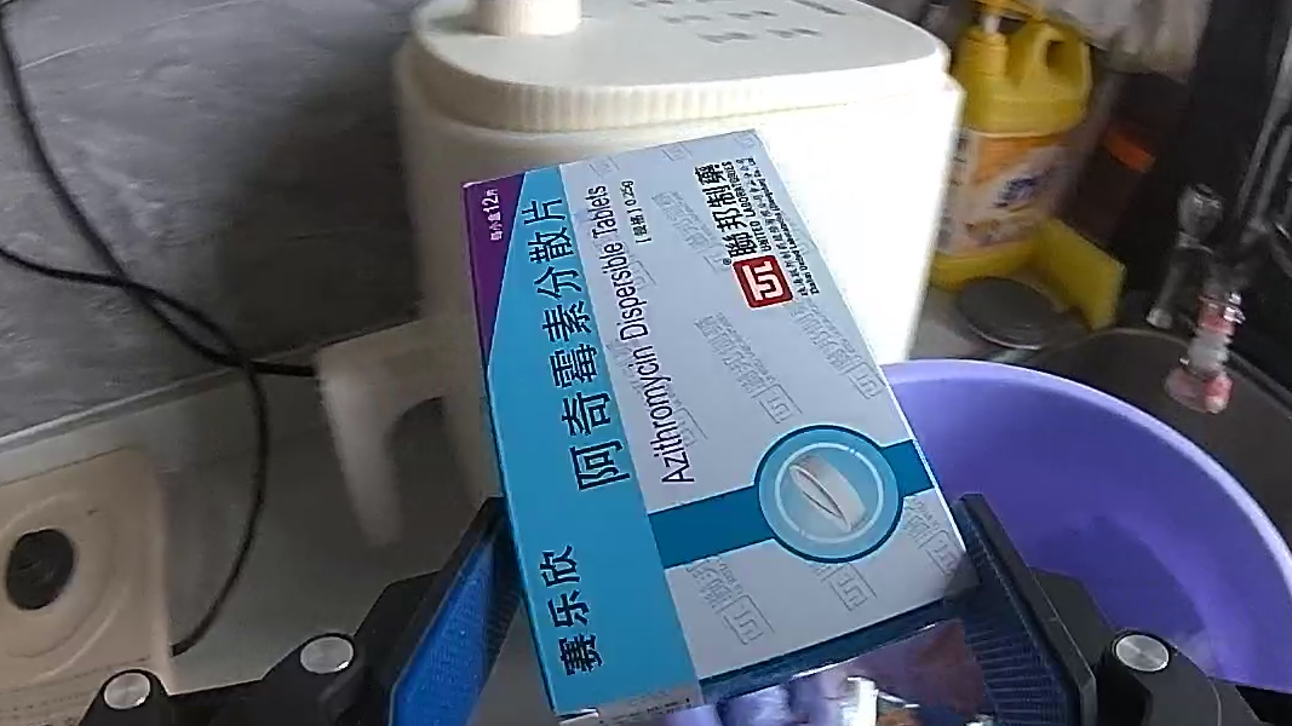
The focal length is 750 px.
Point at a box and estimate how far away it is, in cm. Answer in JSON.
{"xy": [728, 512], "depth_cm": 10.1}
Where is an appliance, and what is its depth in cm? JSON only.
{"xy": [526, 75], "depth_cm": 19.2}
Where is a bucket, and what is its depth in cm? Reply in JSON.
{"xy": [1104, 495], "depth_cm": 24.2}
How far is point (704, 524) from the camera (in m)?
0.099
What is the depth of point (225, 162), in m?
0.321
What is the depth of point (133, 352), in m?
0.334
